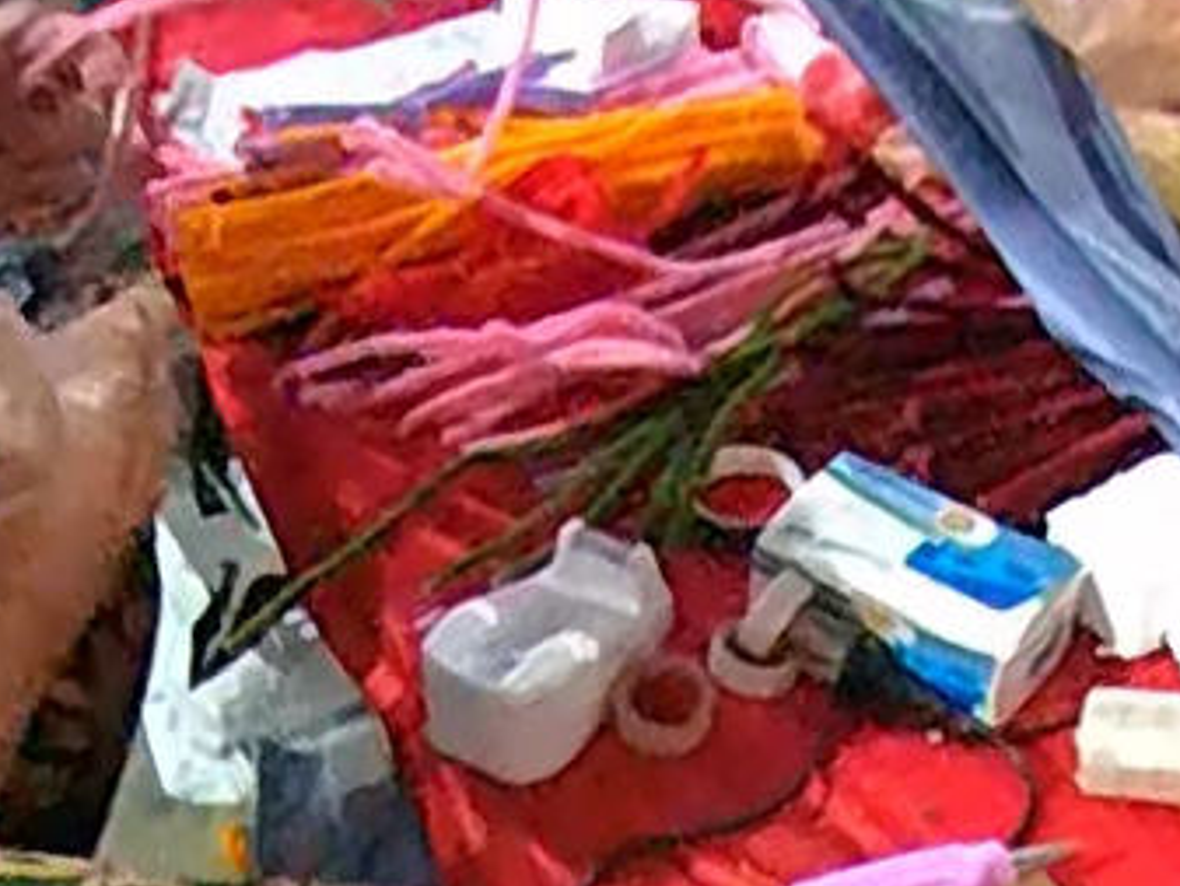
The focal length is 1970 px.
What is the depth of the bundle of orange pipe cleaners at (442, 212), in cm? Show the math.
Edges: (170, 271), (821, 125)
True span ≈ 30.6 cm
Span in the image = sqrt((821 - 170)^2 + (271 - 125)^2) = 667 px
Depth = focal length * true span / span in the image = 1970 * 30.6 / 667 = 90.4 cm
